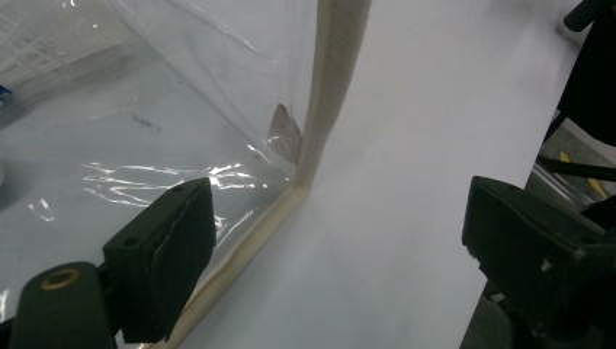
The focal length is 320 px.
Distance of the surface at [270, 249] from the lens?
In this image, the depth of the surface at [270, 249] is roughly 16.3 centimeters.
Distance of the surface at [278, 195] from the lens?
In this image, the depth of the surface at [278, 195] is roughly 17.7 centimeters.
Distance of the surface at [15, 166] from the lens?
In this image, the depth of the surface at [15, 166] is roughly 14.5 centimeters.
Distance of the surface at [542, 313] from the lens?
In this image, the depth of the surface at [542, 313] is roughly 6.5 centimeters.
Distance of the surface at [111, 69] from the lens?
In this image, the depth of the surface at [111, 69] is roughly 17.5 centimeters.
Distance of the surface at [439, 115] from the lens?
In this image, the depth of the surface at [439, 115] is roughly 24.5 centimeters.
